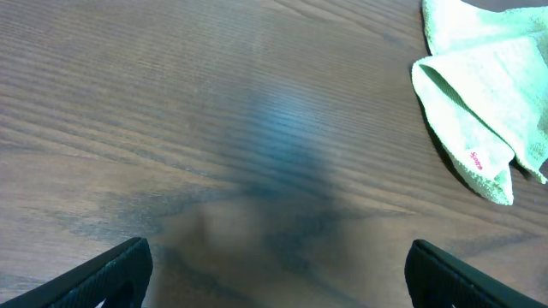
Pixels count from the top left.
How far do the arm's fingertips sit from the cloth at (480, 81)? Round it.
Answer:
Around 12 inches, I'd say.
